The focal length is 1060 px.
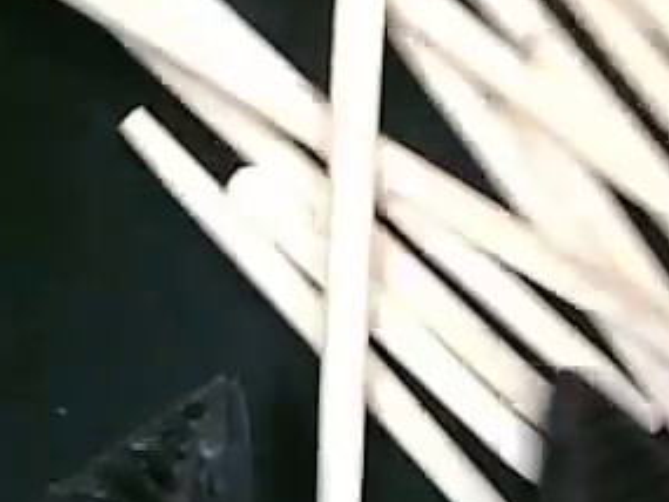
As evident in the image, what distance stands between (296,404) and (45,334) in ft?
0.112

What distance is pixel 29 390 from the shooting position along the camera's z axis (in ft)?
0.448

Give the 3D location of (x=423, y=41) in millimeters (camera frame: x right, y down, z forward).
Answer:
(11, -27, 136)

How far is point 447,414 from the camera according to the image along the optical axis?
14.7 cm

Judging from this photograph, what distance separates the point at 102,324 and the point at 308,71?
0.042m

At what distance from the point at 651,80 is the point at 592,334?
3.5 centimetres

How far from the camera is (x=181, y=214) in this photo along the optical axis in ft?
0.446

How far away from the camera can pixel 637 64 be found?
0.141 m

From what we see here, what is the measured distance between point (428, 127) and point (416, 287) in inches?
0.83

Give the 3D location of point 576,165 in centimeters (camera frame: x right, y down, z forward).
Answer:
(3.2, -1.1, 14.3)

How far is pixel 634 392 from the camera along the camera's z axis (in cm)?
14.8

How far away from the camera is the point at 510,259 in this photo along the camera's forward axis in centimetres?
14.1

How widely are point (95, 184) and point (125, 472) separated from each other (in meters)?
0.040

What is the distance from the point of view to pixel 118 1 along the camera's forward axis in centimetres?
12.6

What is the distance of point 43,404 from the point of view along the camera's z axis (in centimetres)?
13.7

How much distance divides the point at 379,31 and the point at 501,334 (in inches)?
1.75

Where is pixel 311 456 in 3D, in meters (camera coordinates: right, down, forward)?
(-0.003, 0.028, 0.145)

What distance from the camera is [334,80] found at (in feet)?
0.437
